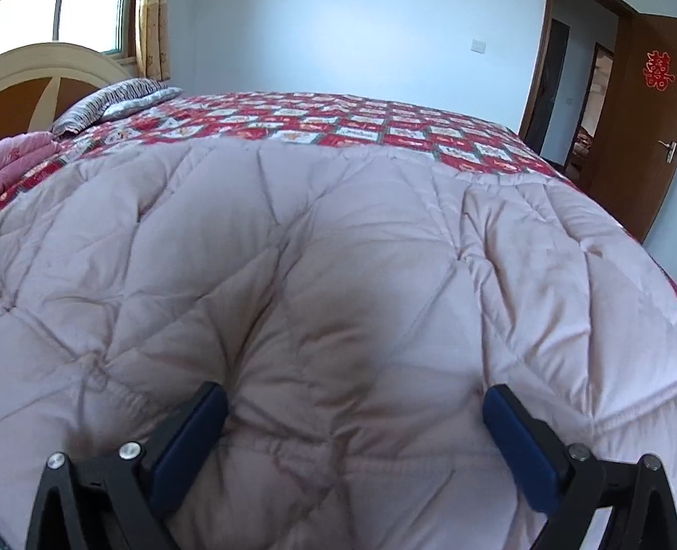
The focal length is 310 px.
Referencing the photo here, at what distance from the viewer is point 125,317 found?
4.14 inches

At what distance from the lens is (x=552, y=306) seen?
112 mm

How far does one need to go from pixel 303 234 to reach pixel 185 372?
8.6 cm

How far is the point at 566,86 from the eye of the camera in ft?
8.196

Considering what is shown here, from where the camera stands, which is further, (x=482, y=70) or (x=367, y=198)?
(x=482, y=70)

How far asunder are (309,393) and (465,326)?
2.50 inches

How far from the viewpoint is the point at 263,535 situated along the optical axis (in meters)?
0.063

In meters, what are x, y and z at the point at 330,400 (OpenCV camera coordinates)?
(-0.003, 0.041, 0.095)

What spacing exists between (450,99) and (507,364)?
2200 mm

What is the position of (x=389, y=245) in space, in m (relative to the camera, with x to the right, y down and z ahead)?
(0.023, -0.013, 0.135)

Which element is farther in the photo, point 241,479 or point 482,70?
point 482,70

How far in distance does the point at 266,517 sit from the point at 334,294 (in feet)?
0.275

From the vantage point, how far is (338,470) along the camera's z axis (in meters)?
0.079

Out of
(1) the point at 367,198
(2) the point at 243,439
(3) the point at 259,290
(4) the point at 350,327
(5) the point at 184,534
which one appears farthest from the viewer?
(1) the point at 367,198

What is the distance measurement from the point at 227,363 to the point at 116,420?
51mm

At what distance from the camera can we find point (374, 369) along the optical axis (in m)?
0.099

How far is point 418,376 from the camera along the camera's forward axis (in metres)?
0.097

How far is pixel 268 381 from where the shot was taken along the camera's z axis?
101 mm

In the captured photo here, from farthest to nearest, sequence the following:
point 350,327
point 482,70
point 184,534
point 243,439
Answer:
point 482,70 > point 350,327 > point 243,439 > point 184,534

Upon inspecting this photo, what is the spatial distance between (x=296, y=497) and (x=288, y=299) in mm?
76

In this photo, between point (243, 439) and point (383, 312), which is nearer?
point (243, 439)

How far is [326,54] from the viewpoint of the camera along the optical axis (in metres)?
1.698

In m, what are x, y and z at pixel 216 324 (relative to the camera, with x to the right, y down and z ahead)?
(-0.049, 0.019, 0.115)
